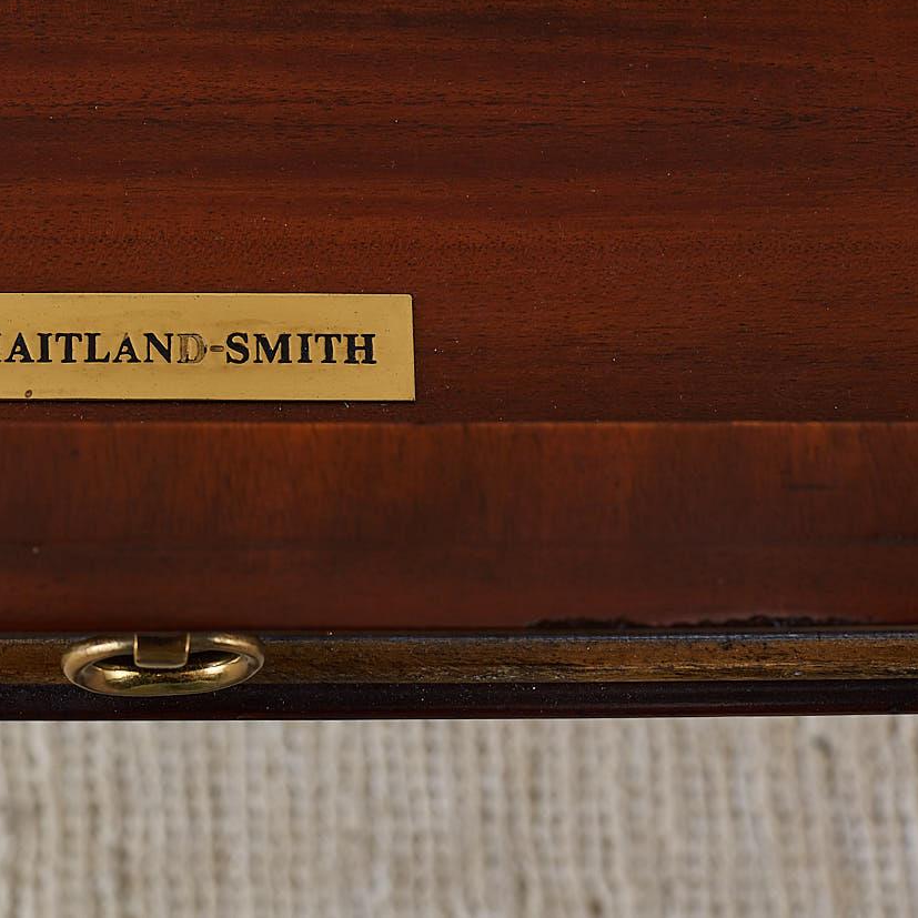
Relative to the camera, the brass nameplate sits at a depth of 0.261 meters.
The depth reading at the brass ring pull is 0.253 meters.
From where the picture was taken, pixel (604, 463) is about 0.255 meters away.
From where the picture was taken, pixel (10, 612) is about 0.251 meters away.
